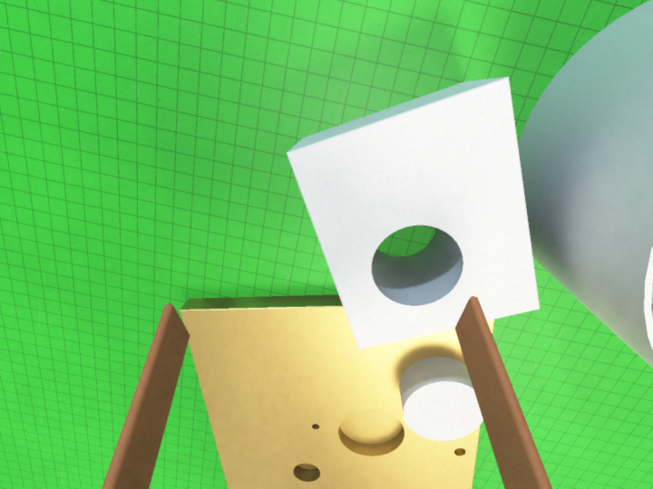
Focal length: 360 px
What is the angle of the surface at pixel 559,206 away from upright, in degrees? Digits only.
0
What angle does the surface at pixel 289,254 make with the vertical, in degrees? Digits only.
90
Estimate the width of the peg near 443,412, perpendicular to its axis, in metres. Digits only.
0.043
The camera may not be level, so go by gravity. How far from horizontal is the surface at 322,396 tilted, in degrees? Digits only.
0
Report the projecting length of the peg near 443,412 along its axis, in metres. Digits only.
0.019
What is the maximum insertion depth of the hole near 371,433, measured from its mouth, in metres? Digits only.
0.009
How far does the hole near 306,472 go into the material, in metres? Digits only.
0.009
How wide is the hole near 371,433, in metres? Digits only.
0.042
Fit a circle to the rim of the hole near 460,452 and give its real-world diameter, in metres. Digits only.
0.007
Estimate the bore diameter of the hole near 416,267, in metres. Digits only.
0.035
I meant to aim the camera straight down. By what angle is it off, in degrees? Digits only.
23
